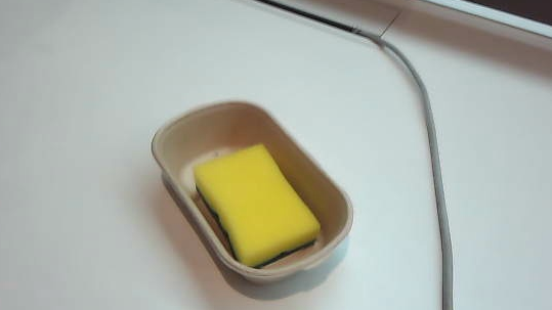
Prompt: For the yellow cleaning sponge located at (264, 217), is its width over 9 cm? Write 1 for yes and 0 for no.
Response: 0

